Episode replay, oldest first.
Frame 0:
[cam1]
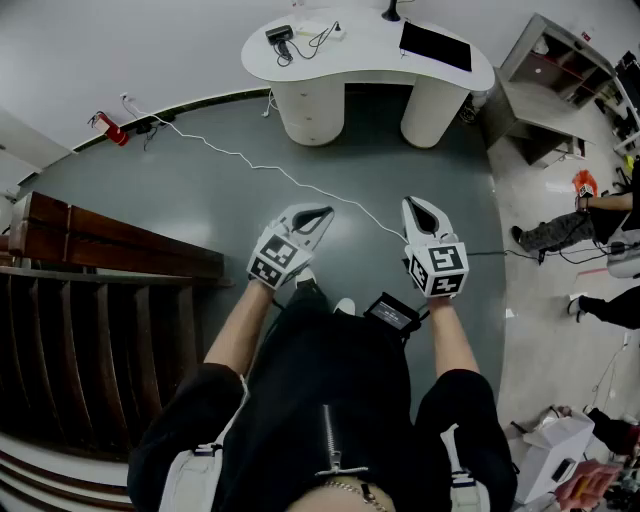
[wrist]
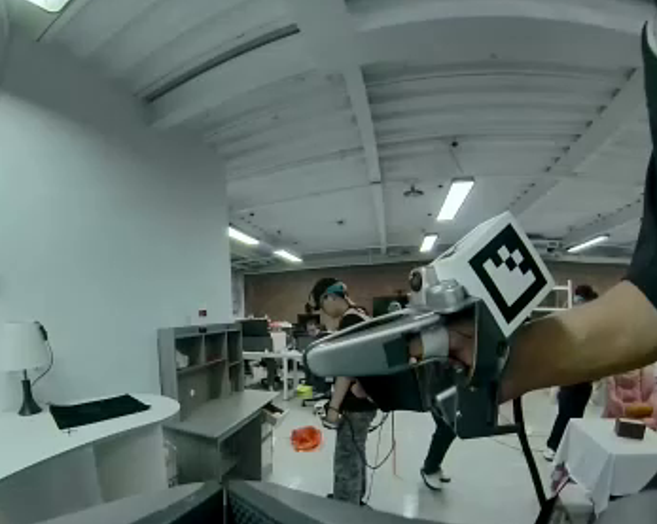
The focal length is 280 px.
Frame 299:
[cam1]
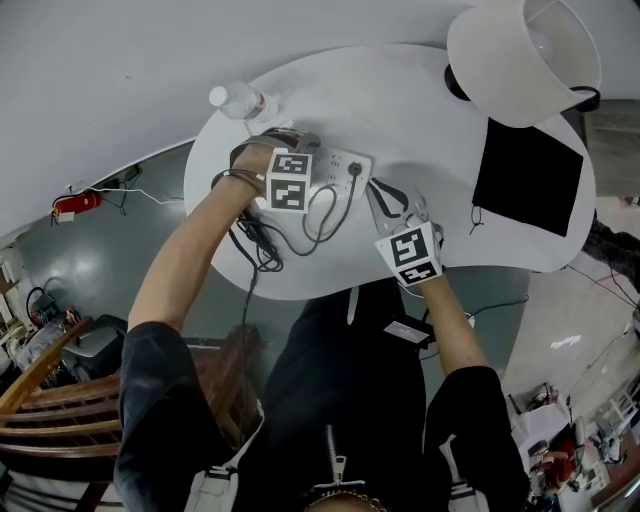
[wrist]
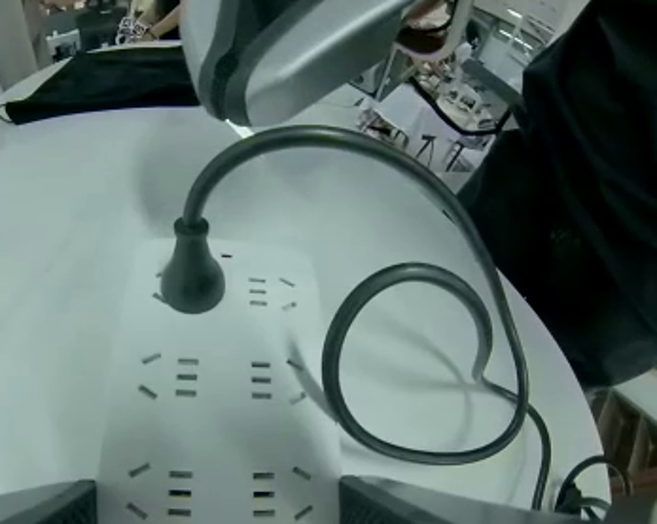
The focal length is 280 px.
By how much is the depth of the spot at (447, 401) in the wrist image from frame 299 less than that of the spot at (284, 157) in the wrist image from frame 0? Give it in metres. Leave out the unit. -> 2.67
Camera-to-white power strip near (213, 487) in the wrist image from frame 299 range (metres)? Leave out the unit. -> 0.07
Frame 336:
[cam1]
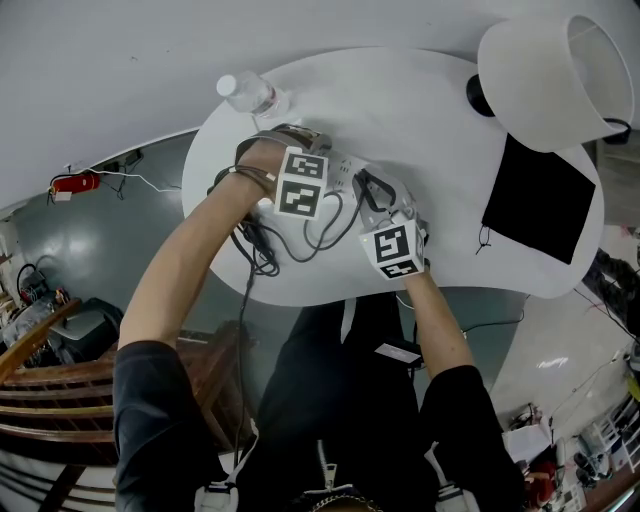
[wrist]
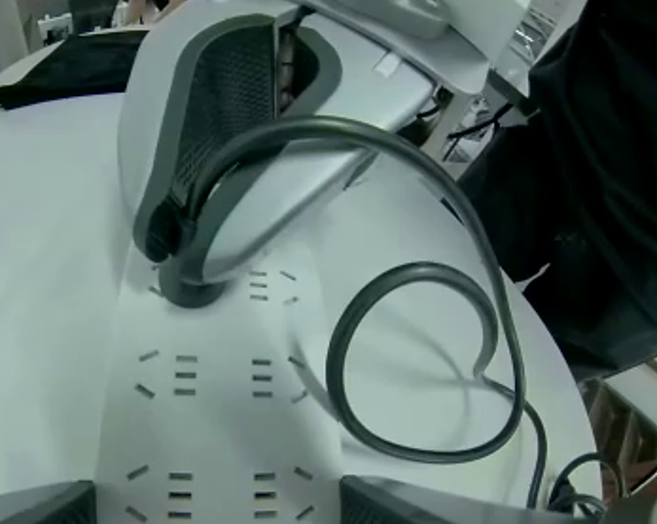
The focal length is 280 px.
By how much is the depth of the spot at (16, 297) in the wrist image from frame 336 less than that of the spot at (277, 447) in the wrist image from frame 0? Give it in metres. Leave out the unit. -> 2.27
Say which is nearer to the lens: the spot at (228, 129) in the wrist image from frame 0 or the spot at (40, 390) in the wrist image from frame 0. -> spot at (40, 390) in the wrist image from frame 0
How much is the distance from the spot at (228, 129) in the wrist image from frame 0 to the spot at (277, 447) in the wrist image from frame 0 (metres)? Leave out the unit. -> 2.91
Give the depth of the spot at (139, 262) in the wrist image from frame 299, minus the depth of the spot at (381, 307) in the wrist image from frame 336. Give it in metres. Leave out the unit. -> -0.07
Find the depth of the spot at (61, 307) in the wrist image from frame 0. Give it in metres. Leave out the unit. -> 0.87
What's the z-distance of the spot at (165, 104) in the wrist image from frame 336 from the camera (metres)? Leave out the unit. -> 0.10
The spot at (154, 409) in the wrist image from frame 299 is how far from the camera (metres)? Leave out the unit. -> 0.08
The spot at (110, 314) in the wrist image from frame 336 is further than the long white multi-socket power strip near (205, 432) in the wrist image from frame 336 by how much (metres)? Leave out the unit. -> 0.03
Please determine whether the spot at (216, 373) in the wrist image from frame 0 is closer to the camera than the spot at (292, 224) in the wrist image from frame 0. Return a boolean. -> True
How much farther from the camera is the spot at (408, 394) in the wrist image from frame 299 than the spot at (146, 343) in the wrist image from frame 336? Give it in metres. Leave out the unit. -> 0.07
